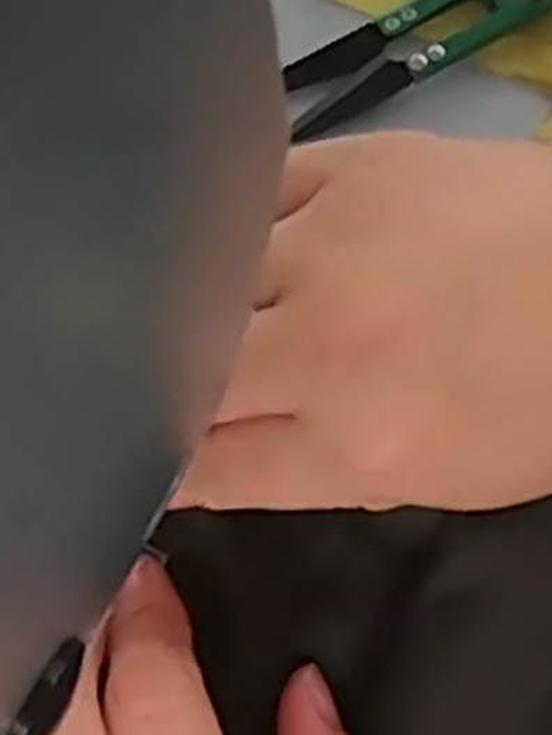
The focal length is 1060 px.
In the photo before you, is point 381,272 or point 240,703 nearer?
point 381,272

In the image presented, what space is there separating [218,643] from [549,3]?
17.6 centimetres

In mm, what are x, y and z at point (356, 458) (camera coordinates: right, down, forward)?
(14, 16, 188)

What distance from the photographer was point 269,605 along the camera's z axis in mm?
236

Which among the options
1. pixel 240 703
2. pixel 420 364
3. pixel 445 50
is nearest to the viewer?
pixel 420 364

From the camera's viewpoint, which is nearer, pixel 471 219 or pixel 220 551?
pixel 471 219

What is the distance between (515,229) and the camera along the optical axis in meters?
0.195

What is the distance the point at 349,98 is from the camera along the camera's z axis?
0.266 meters

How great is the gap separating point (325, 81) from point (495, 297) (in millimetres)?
104

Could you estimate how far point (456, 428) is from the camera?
0.188 meters

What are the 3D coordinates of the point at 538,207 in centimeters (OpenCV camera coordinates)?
(5.0, -3.1, 19.8)

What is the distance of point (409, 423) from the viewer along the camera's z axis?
186 millimetres

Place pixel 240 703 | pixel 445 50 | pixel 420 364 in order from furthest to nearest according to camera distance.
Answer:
pixel 445 50 → pixel 240 703 → pixel 420 364

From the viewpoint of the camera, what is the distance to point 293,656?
9.19 inches

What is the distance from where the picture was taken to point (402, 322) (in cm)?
18.4

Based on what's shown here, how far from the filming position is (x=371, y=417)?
0.185 meters

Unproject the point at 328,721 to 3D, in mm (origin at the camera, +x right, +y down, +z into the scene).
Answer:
(11, 70, 221)

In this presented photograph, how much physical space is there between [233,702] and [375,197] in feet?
0.355

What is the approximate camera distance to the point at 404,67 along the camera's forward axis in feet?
0.856

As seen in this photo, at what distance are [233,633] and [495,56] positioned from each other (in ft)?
0.506

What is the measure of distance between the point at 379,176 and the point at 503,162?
0.091 feet

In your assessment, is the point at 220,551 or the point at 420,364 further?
the point at 220,551

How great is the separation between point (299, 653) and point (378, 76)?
0.139 metres
